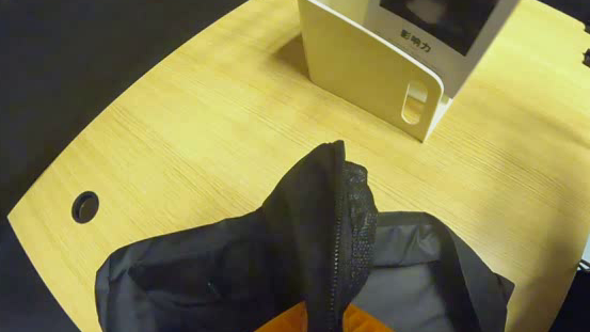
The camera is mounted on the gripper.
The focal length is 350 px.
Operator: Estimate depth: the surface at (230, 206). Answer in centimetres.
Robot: 45 cm from the camera.
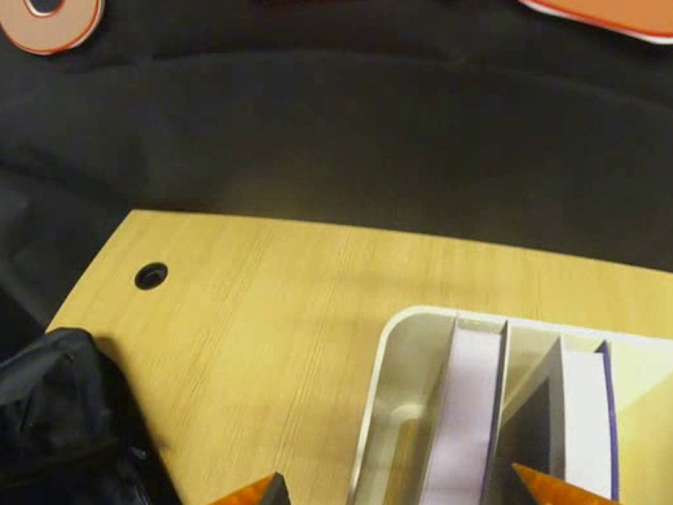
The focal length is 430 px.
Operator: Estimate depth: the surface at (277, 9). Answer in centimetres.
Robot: 33 cm from the camera.
